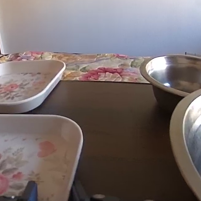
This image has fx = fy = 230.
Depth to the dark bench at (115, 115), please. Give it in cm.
25.8 centimetres

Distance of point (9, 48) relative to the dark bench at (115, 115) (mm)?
2193 millimetres

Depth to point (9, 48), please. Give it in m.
2.169 metres

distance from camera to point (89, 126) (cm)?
24.0 centimetres

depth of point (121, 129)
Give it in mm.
234 millimetres

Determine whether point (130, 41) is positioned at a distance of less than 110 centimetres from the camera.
no

